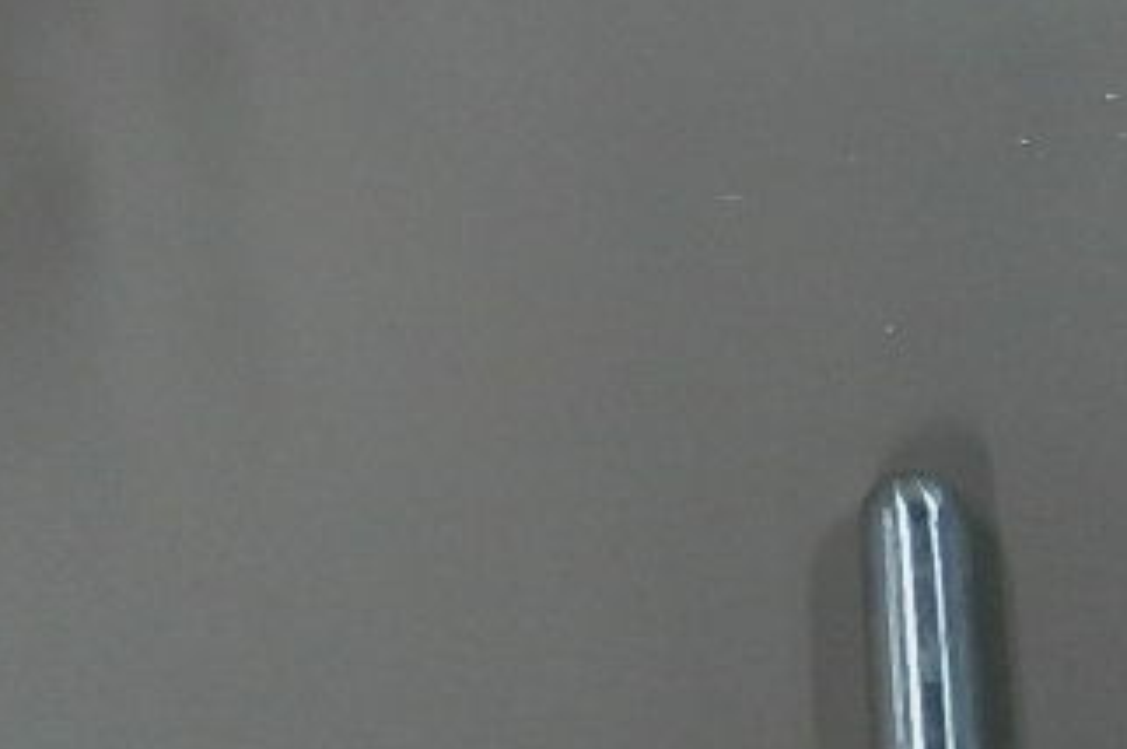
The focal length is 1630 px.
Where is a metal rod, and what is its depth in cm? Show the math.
Pixel: (918, 544)
Endpoints: (878, 728), (979, 722)
Apparent size = sqrt((979 - 878)^2 + (728 - 722)^2) = 101 px
Physical size ≈ 2.2 cm
Distance = focal length * physical size / apparent size = 1630 * 2.2 / 101 = 35.5 cm
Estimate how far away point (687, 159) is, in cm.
39.3
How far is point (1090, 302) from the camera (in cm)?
39.1
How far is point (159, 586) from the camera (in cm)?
36.5
